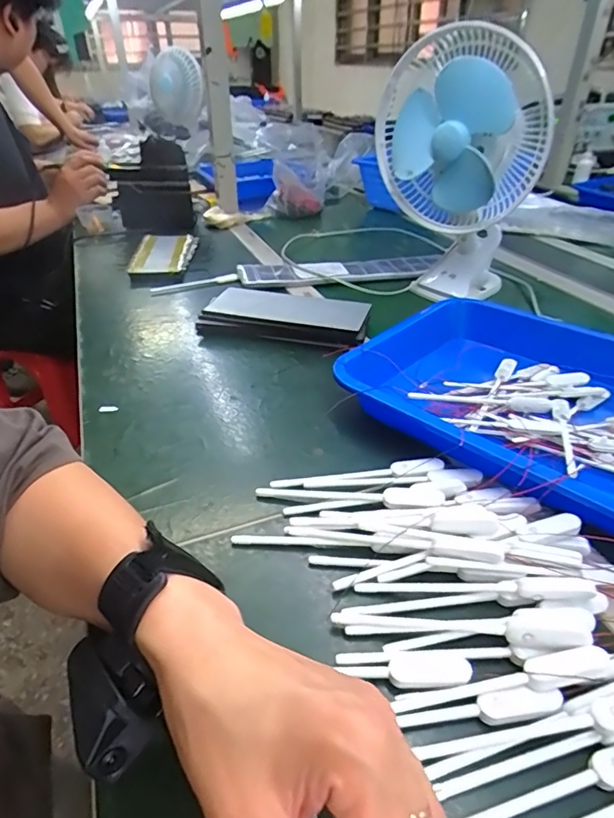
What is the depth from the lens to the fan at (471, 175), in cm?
66.8
